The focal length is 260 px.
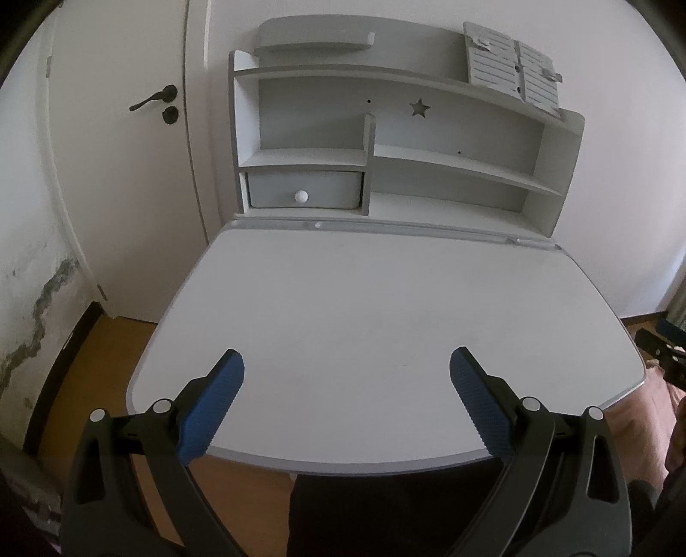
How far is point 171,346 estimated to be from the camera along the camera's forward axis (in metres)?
0.243

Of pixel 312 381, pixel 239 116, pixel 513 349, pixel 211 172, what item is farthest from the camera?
pixel 211 172

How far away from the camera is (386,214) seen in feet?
1.704

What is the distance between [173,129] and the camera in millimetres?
512

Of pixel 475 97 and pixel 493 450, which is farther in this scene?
pixel 475 97

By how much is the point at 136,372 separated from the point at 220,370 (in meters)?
0.225

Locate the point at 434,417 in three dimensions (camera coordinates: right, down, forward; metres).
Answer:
(0.083, 0.126, 0.205)

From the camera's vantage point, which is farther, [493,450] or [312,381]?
[312,381]

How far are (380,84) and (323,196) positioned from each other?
28.9 cm

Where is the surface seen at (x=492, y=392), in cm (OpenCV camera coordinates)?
(5.0, 3.8, 7.2)

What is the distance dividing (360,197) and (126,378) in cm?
116.1

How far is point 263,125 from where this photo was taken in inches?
20.03

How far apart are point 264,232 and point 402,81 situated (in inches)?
16.69

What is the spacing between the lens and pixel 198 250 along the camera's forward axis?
2.464 feet

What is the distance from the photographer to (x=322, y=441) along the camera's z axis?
7.35 inches

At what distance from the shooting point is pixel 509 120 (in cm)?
46.9

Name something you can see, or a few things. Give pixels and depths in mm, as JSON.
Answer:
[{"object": "small drawer", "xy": [304, 194], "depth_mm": 482}, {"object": "slatted grey panel", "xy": [512, 83], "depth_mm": 356}, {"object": "white door", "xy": [128, 171], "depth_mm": 564}, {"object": "tabletop", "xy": [386, 308], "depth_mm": 314}, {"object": "hutch", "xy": [406, 140], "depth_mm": 531}, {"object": "dark handle", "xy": [167, 94], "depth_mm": 438}]

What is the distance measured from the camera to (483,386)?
7.7 cm
